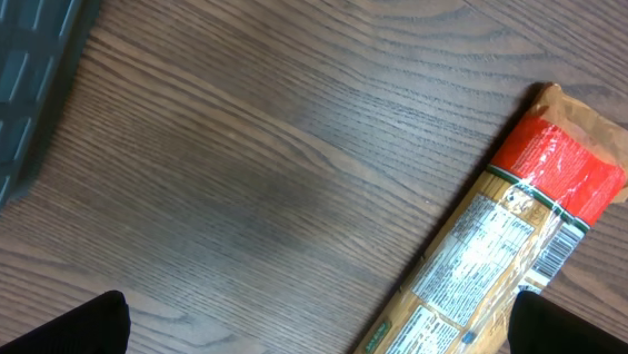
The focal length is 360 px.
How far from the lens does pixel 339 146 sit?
0.25 m

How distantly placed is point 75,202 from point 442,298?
0.26 m

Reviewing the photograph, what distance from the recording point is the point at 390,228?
263 mm

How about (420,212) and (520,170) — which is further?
(420,212)

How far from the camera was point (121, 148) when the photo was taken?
0.810ft

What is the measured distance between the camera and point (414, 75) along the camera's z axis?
0.25 m

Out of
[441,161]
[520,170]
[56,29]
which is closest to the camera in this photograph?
[56,29]

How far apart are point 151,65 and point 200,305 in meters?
0.17

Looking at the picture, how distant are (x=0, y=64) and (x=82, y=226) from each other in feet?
0.44

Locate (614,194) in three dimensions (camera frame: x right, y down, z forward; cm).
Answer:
(20.3, 1.2, 24.1)

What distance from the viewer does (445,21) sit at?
240mm

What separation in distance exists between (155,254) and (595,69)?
0.34 meters

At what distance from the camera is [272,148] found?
0.822 feet

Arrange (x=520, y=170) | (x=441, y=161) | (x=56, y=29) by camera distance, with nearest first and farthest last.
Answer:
(x=56, y=29) < (x=520, y=170) < (x=441, y=161)

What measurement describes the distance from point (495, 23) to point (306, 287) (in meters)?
0.23

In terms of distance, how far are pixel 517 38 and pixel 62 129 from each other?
0.31m

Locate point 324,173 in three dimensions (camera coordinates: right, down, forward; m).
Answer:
(0.007, -0.003, 0.255)

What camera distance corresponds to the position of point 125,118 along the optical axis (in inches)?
9.59

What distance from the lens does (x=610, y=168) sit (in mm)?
233

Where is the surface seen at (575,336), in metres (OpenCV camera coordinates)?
(0.051, 0.031, 0.069)

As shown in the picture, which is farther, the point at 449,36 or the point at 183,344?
the point at 183,344

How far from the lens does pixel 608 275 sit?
276 mm

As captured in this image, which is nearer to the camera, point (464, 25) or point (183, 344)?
point (464, 25)
